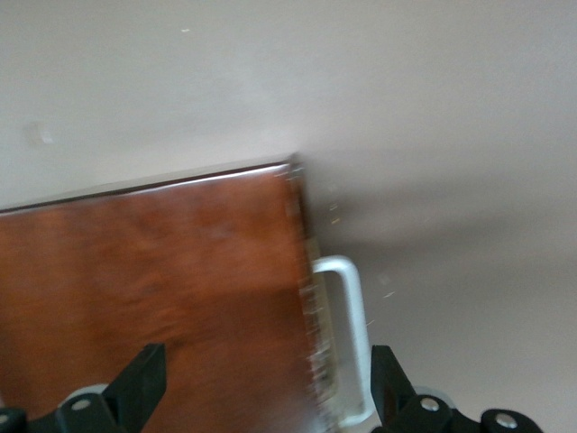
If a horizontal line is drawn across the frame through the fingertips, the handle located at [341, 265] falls above it.
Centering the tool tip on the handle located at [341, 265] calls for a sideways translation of 5 centimeters to the right.
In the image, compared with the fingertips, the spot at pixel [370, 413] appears lower.
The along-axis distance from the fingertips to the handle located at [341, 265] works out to 14 centimeters.
